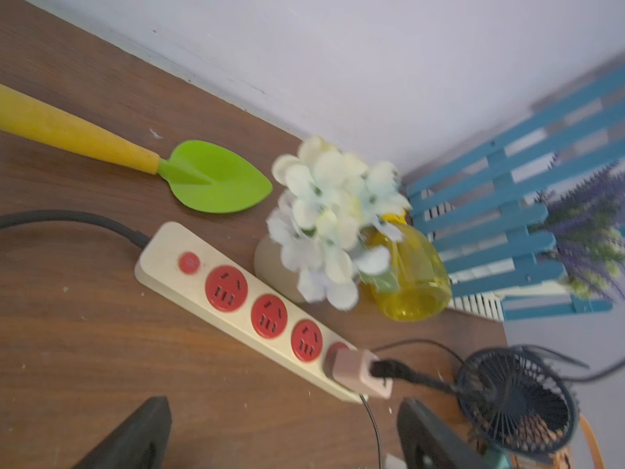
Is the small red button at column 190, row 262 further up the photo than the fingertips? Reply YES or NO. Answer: YES.
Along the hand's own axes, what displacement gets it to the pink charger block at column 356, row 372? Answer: Right: 6.7 centimetres, then down: 11.2 centimetres, then forward: 10.2 centimetres.
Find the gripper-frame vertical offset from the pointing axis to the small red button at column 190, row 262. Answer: Down: 2.1 centimetres.
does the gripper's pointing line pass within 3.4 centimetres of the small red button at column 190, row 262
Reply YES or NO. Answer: NO.
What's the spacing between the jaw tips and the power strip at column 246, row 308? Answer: 14.3 centimetres.
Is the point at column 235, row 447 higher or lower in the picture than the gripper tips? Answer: Lower.
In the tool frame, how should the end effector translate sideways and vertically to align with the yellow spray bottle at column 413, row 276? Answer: Right: 15.4 centimetres, then down: 7.9 centimetres.
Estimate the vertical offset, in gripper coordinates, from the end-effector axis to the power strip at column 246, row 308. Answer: Down: 6.3 centimetres.
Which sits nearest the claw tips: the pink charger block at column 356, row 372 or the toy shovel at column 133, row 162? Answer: The pink charger block.
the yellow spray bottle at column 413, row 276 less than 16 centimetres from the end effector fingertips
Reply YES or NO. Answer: NO.
